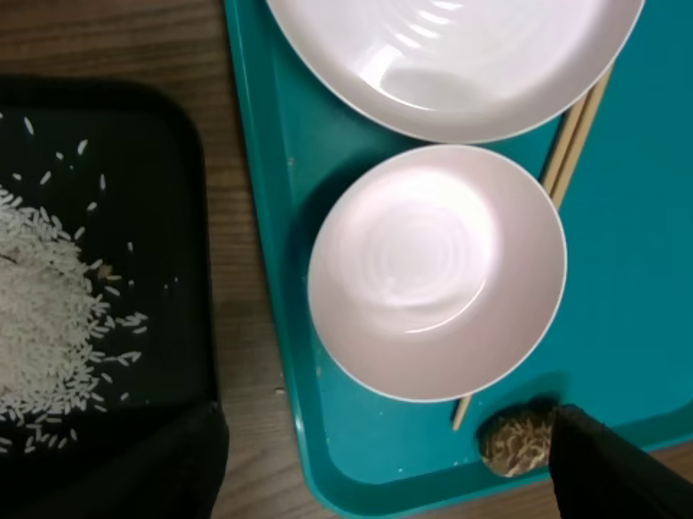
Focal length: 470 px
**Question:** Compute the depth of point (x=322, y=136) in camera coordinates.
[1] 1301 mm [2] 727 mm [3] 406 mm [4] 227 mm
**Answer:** [4] 227 mm

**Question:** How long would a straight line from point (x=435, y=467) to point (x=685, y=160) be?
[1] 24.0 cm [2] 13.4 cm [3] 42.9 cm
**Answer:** [1] 24.0 cm

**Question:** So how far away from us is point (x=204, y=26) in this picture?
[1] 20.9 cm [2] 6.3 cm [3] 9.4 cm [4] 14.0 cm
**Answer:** [1] 20.9 cm

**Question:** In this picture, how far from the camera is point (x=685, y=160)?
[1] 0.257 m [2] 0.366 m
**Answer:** [1] 0.257 m

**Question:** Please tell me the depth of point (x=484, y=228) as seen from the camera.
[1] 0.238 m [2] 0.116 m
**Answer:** [1] 0.238 m

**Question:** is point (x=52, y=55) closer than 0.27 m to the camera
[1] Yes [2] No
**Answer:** [1] Yes

